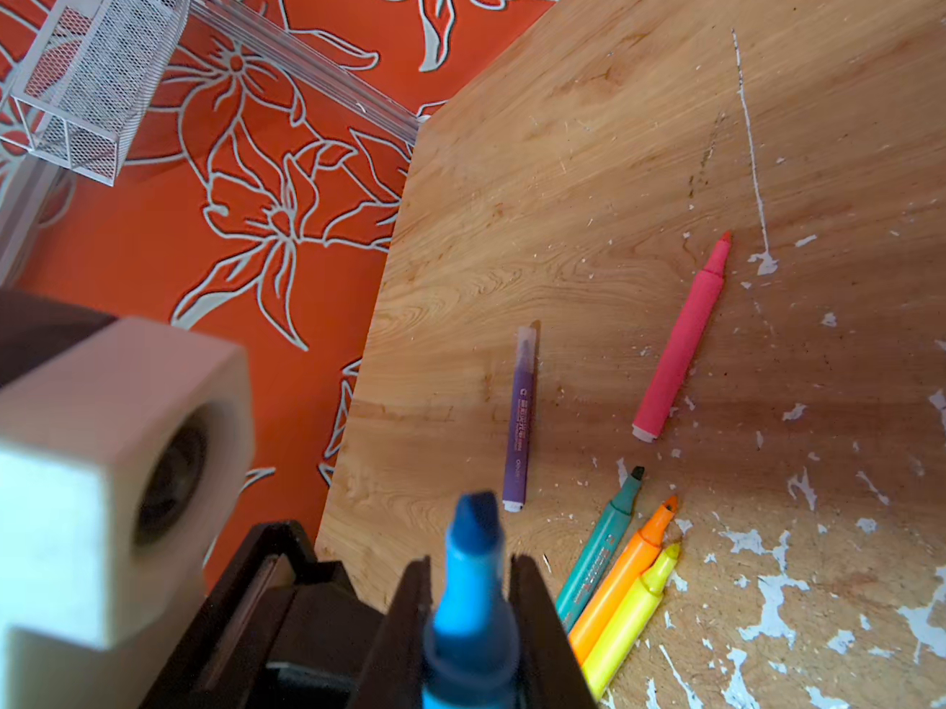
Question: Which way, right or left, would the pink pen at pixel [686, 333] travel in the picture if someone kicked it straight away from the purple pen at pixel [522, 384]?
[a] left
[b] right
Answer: [b] right

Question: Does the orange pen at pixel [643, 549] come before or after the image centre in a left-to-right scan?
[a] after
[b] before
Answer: [a] after

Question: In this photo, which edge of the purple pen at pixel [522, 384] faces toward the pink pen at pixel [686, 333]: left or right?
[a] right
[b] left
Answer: [a] right

